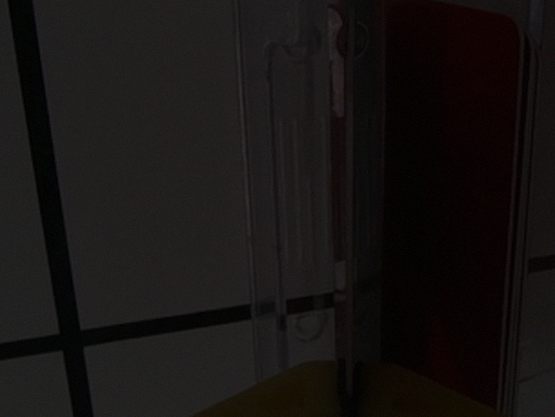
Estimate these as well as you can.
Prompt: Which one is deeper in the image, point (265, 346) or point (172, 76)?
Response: Point (265, 346)

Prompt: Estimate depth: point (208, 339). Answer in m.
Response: About 0.157 m

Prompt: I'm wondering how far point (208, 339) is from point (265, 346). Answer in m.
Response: About 0.012 m

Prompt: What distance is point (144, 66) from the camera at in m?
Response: About 0.132 m

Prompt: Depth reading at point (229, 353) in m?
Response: About 0.159 m

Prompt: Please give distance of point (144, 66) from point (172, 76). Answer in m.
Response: About 0.005 m

